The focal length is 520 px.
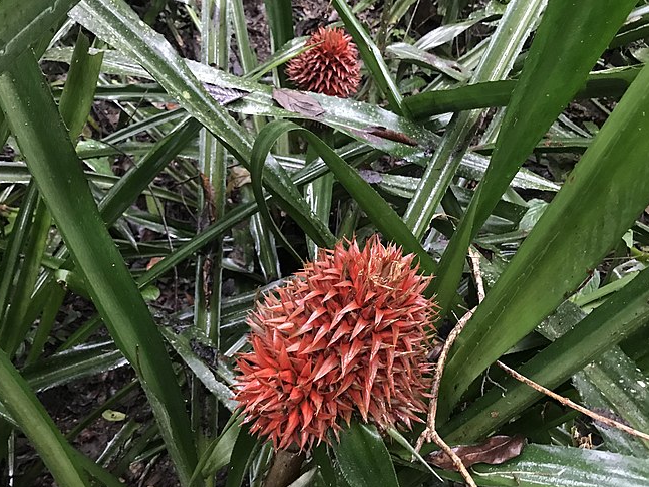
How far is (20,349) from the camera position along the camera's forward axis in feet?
3.60

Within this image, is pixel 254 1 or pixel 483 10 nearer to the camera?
pixel 483 10

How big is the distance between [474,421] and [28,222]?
2.38 ft

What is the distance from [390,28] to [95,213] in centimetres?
116

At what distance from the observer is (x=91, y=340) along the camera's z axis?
3.56ft

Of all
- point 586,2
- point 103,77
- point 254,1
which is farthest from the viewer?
point 254,1

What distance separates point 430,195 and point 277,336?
0.39m

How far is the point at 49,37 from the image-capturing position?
701mm

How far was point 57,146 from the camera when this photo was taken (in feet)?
1.62

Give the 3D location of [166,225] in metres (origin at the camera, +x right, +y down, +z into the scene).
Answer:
(-0.34, -0.04, 1.11)

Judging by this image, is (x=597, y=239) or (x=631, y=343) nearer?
(x=597, y=239)

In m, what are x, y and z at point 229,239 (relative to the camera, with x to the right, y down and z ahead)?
(-0.24, -0.01, 1.28)

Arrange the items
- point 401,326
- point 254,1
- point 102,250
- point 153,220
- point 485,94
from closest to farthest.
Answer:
point 401,326, point 102,250, point 485,94, point 153,220, point 254,1

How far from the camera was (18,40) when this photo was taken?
1.20ft

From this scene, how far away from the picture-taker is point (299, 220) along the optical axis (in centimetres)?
68

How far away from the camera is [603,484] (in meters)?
0.41

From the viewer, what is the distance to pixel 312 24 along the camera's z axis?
7.10 ft

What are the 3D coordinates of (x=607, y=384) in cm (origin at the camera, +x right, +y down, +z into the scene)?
(27, 13, 50)

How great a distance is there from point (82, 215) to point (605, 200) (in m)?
0.46

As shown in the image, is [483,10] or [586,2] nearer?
[586,2]

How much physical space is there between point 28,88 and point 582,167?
47cm

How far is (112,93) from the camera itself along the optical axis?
1.14 metres

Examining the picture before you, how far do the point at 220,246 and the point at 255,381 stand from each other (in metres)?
0.59
